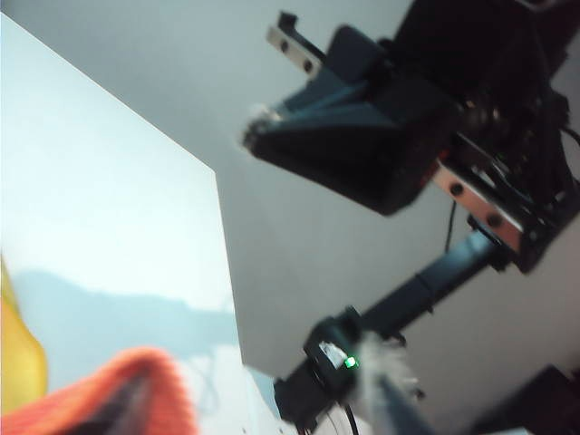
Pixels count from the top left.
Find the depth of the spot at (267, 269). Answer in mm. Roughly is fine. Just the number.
1421

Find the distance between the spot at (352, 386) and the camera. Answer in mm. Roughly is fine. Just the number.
447

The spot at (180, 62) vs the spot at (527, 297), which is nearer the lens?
spot at (180, 62)

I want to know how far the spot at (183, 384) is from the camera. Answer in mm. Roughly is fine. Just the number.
399

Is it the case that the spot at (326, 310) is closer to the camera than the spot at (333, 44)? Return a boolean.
False

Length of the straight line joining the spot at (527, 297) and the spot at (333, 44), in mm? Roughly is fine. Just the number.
1719

